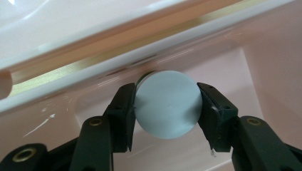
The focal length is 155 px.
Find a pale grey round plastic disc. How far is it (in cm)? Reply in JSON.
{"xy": [167, 105], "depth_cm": 9.0}
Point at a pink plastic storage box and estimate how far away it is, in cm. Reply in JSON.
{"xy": [270, 53], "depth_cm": 15.1}
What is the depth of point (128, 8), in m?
0.156
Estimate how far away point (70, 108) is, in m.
0.166
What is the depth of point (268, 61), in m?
0.155
